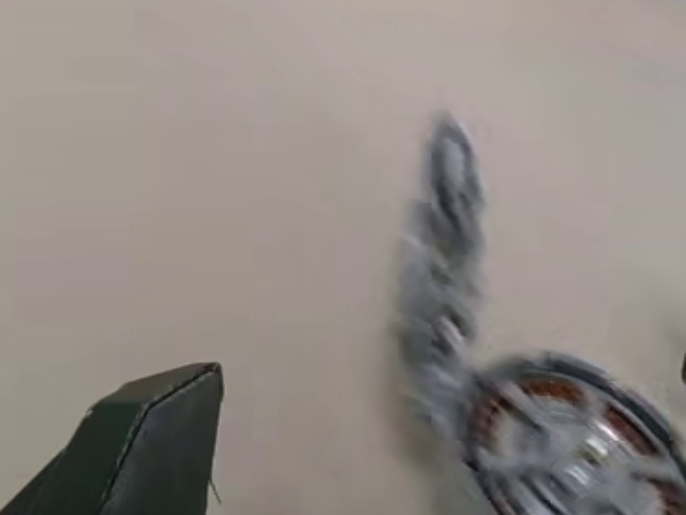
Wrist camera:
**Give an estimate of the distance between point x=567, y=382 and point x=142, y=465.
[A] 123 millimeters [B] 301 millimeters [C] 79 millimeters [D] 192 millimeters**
D

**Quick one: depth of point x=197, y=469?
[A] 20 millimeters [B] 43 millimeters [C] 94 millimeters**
C

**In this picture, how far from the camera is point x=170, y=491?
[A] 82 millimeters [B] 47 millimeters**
A

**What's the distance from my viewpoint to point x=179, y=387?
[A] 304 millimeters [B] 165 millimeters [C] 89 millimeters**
C

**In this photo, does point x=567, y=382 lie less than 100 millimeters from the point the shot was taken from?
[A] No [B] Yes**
A

